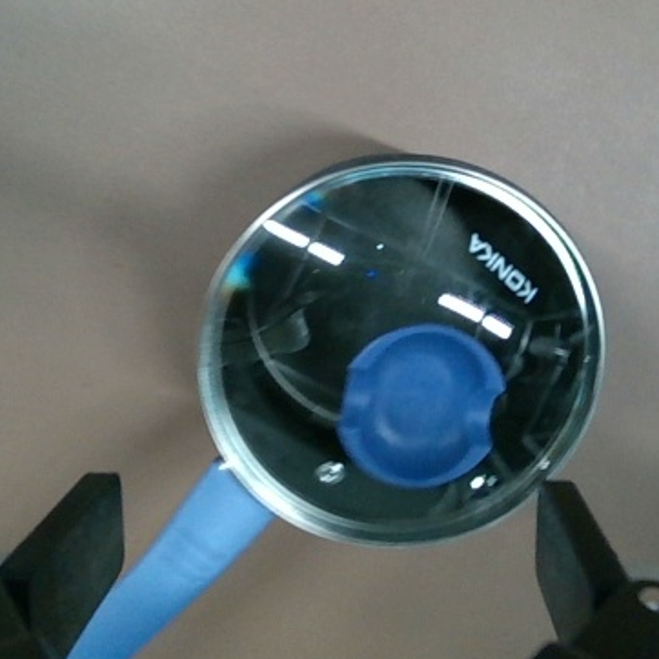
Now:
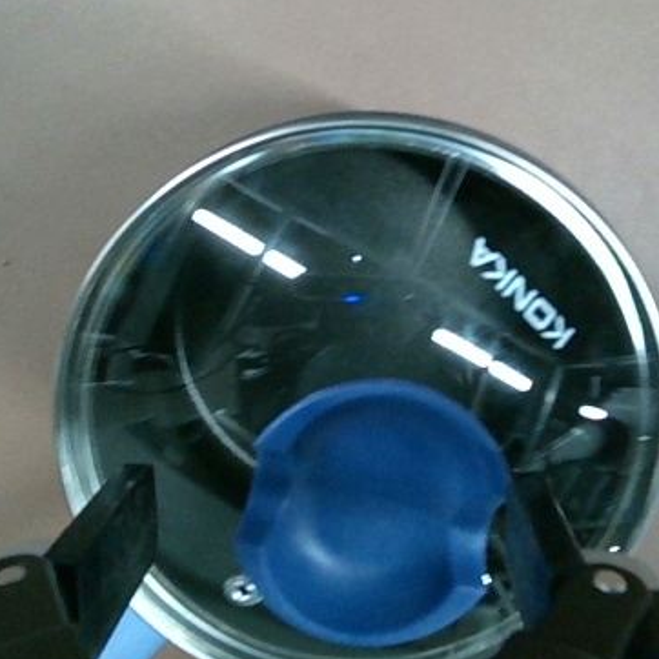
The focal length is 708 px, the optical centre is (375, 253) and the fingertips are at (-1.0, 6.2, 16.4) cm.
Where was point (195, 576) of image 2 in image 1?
[292, 469]
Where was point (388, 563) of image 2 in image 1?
[431, 434]
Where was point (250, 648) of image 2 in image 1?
[332, 520]
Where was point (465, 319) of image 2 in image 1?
[463, 287]
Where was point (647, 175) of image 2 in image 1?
[588, 176]
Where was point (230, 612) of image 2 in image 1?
[318, 493]
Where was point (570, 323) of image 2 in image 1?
[535, 284]
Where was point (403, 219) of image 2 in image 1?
[412, 217]
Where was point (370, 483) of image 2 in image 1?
[418, 386]
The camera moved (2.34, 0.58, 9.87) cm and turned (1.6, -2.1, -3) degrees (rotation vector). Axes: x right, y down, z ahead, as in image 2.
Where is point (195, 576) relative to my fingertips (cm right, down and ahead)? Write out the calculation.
Same point in image 1: (292, 469)
Lens distortion: small
With the camera's turn undone = (292, 469) rotated by (-1.6, 2.1, 3) degrees = (306, 486)
Parallax in x = 306 − 195 = 111 px
Pixels from centre = 306 − 375 = -69 px
Depth = (focal length × move right − pixels from centre × move ahead) ÷ parallax = (708 × 2.34 − (-69) × 9.87) ÷ 111 = (1656.72 − (-681.03)) ÷ 111 = 2337.75 ÷ 111 = 21.1 cm
Right of the camera = (x − centre x) × depth ÷ focal length = (195 − 375) × 21.1 ÷ 708 = -5.4 cm
Down from the camera = (y − centre y) × depth ÷ focal length = (576 − 253) × 21.1 ÷ 708 = 9.6 cm
Offset = (right, down, depth) − fingertips = (-5.4, 9.6, 21.1) − (-1.0, 6.2, 16.4) = (-4.4, 3.4, 4.7) cm
Would closing now pinch that exact spot? no
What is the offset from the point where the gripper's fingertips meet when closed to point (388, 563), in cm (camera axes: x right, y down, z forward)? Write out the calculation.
Same point in image 1: (431, 434)
Lens distortion: small
With the camera's turn undone = (431, 434) rotated by (-1.6, 2.1, 3) degrees = (448, 459)
Parallax in y = 459 − 563 = -104 px
Pixels from centre = 459 − 253 = 206 px
Depth = (focal length × move down − pixels from centre × move ahead) ÷ parallax = (708 × 0.58 − 206 × 9.87) ÷ (-104) = (410.64 − 2033.22) ÷ (-104) = -1622.58 ÷ (-104) = 15.6 cm
Right of the camera = (x − centre x) × depth ÷ focal length = (388 − 375) × 15.6 ÷ 708 = 0.3 cm
Down from the camera = (y − centre y) × depth ÷ focal length = (563 − 253) × 15.6 ÷ 708 = 6.8 cm
Offset = (right, down, depth) − fingertips = (0.3, 6.8, 15.6) − (-1.0, 6.2, 16.4) = (1.3, 0.6, -0.8) cm
Would closing now pinch that exact spot? yes
